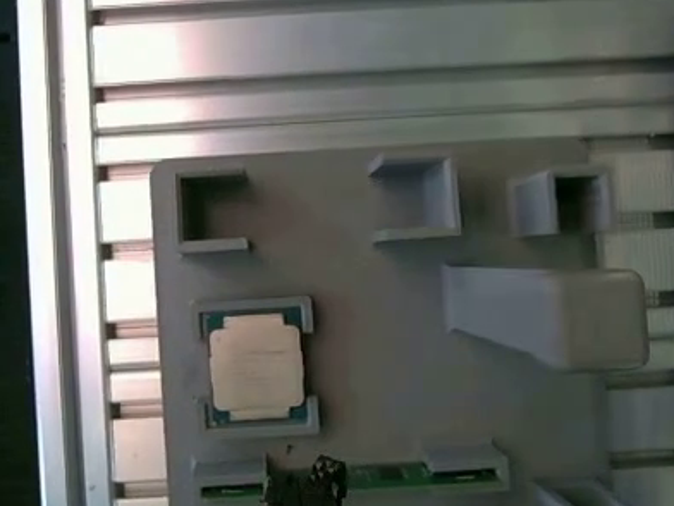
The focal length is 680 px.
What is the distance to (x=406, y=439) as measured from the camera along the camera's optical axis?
0.34m

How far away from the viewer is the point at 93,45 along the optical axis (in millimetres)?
334

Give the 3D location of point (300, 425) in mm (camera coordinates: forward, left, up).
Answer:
(324, 18, -81)

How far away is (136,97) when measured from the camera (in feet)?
1.10

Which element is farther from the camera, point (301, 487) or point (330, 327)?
point (330, 327)

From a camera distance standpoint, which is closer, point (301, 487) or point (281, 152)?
point (301, 487)

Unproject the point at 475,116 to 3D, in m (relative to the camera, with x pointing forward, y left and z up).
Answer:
(0.353, -0.069, 0.069)

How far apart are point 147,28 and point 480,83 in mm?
172

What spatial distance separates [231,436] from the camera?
0.32m

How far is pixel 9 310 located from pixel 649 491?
1.04 metres

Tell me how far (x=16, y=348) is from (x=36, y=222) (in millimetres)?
901

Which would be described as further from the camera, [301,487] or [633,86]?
[633,86]

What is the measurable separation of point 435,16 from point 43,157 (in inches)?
8.31

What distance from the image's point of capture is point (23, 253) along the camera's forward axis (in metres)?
1.12

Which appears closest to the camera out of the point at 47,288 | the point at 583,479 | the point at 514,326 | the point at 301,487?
the point at 301,487

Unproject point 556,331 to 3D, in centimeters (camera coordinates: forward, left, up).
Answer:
(20.7, -6.3, -2.3)

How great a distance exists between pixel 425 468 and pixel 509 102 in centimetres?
18.6

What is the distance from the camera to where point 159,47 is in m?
0.34

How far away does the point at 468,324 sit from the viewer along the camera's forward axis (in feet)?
1.04

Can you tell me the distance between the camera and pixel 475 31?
35.3 cm

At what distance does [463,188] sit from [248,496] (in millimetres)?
180

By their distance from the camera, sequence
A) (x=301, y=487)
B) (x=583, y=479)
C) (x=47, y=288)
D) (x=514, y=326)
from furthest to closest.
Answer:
(x=583, y=479), (x=47, y=288), (x=514, y=326), (x=301, y=487)

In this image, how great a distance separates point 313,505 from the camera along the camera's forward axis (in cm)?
14.6
